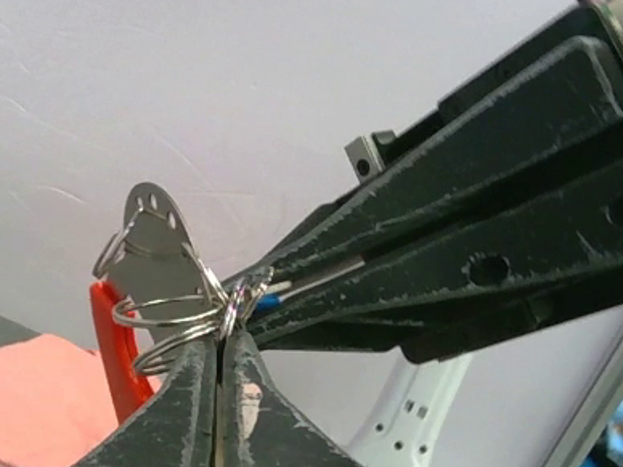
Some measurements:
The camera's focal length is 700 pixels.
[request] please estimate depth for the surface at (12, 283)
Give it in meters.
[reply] 0.841 m
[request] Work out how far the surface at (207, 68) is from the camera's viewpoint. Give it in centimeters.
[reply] 77.5 cm
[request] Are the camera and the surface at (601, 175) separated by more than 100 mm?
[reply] Yes
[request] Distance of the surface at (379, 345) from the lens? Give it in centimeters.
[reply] 22.6 cm
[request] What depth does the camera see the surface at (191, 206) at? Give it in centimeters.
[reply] 80.7 cm
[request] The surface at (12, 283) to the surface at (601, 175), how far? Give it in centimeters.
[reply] 81.2 cm
